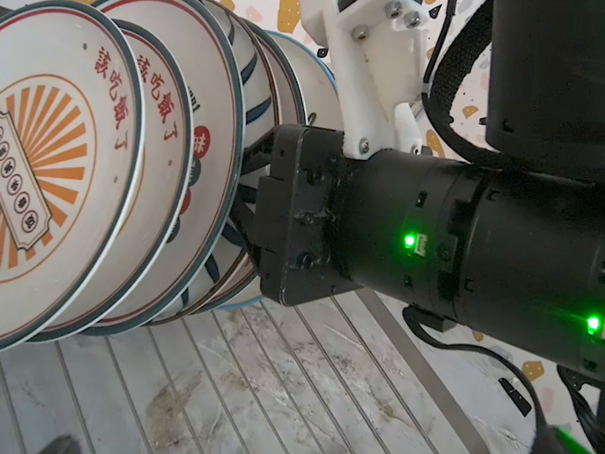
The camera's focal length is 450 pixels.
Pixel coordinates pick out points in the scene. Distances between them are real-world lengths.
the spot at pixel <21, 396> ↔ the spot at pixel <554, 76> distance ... 0.301 metres
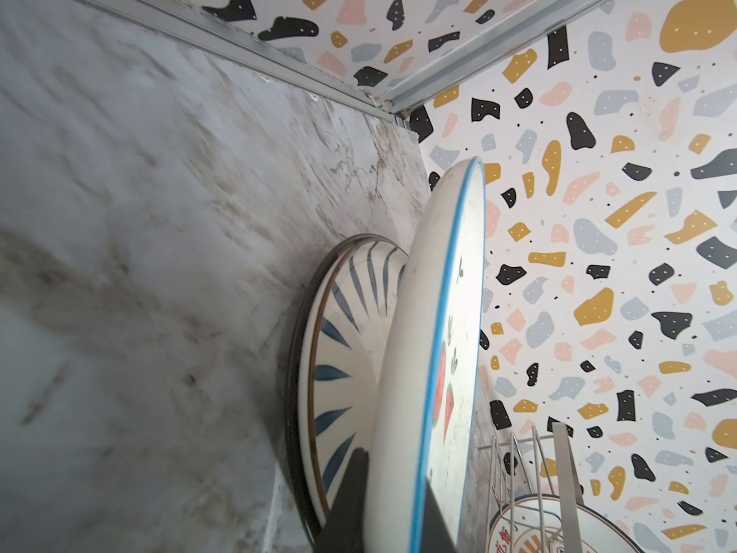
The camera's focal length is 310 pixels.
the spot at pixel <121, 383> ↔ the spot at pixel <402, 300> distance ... 0.109 metres
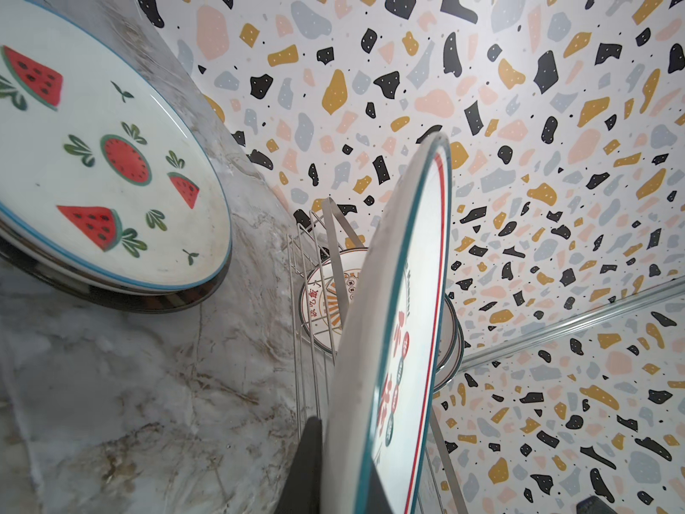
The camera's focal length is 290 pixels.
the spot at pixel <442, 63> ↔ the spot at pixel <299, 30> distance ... 0.242 metres
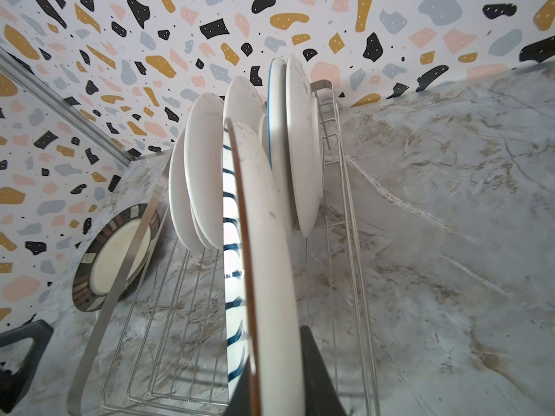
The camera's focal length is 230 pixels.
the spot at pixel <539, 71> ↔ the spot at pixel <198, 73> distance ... 0.598 metres
